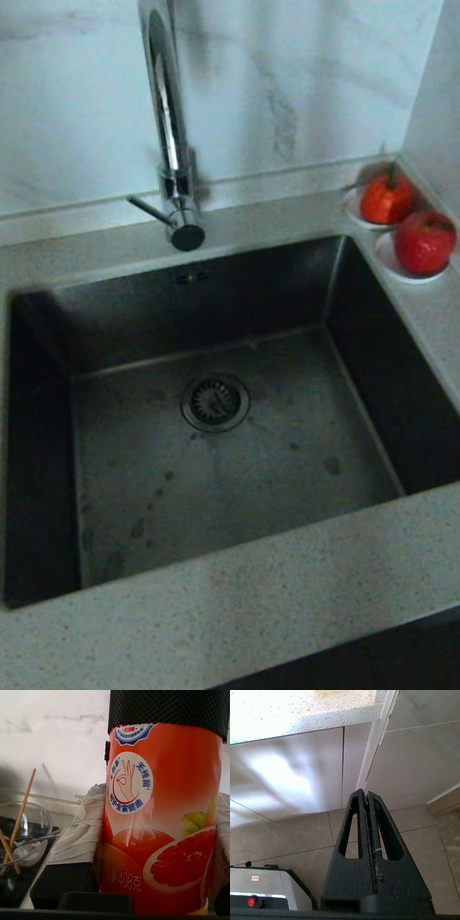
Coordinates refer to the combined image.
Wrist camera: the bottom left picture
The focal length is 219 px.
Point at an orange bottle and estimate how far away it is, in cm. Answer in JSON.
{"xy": [165, 779], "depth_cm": 8.8}
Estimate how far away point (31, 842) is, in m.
0.502
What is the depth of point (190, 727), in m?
0.087
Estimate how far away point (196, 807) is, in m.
0.091
